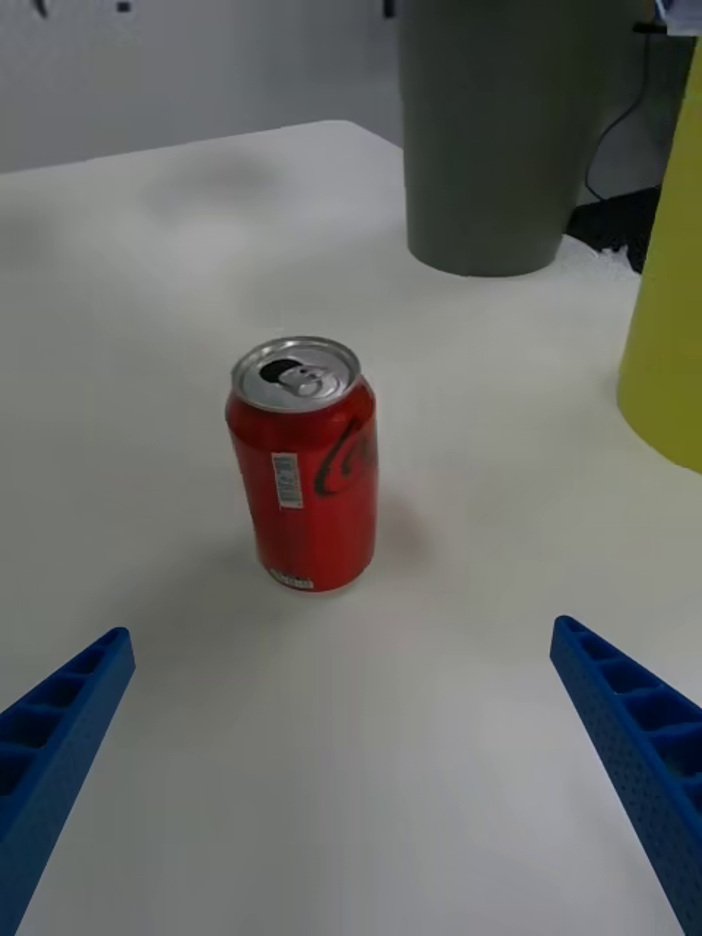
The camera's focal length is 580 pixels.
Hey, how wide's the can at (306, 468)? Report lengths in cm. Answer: 6.2 cm
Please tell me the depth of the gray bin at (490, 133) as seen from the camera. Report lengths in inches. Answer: 19.0 in
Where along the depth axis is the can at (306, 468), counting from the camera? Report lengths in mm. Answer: 239 mm
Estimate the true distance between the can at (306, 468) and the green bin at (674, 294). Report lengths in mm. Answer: 253 mm
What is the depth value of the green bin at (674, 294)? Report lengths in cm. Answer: 33.5 cm
